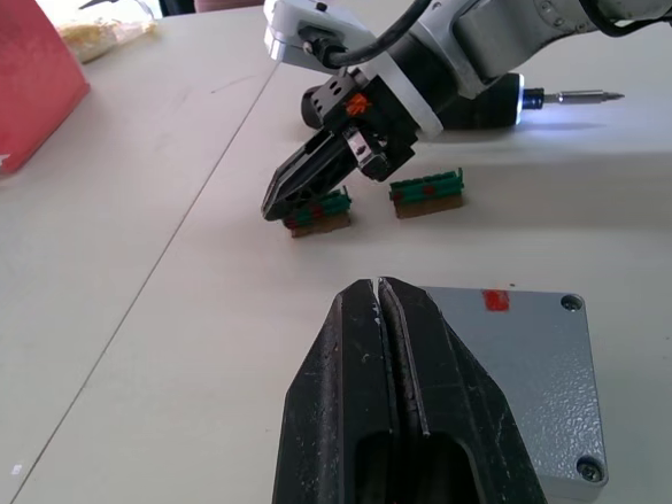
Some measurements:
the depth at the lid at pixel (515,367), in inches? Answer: About 6.0 in from the camera.
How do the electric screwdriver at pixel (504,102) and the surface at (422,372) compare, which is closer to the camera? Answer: The surface at (422,372) is nearer.
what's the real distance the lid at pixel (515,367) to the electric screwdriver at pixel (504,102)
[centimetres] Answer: Roughly 22.8 cm in a straight line.
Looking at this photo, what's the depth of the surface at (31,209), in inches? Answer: 16.0 in or so.
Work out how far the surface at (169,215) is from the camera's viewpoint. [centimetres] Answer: Somewhere near 35.5 cm.
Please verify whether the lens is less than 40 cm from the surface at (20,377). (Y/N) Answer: Y
